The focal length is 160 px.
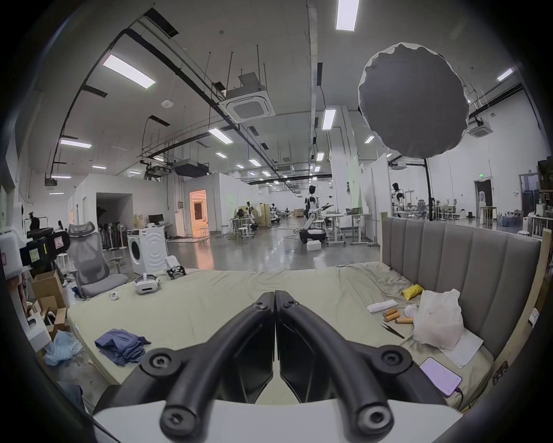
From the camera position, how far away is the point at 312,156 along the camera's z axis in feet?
25.11

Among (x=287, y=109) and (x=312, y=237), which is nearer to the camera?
(x=312, y=237)

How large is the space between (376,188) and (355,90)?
14.077 ft

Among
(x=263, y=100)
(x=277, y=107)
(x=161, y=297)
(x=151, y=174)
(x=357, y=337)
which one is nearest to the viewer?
(x=357, y=337)

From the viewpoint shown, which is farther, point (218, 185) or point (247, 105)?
point (218, 185)

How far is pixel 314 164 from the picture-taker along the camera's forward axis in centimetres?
753.0

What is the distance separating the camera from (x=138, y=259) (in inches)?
86.45

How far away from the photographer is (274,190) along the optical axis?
307.74 inches

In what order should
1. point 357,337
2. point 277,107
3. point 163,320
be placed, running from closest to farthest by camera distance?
point 357,337 → point 163,320 → point 277,107

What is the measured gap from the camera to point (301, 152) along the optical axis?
8.06 metres

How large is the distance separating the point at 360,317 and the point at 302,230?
12.740 feet

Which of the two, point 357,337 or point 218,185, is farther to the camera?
point 218,185

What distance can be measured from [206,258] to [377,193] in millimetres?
4140

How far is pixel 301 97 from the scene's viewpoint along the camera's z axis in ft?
16.10

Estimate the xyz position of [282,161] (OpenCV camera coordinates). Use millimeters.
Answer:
(315, -3158, 8236)

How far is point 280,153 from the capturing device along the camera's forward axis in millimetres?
8209

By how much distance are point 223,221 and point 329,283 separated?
6.78 meters

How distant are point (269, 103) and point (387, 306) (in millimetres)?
3853

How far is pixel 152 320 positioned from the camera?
21.39 inches

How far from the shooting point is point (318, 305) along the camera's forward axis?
2.294ft

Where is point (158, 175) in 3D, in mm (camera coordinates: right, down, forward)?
(-5947, -2313, 6646)

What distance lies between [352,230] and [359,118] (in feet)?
17.03

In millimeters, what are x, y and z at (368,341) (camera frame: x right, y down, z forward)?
(314, 410, 402)
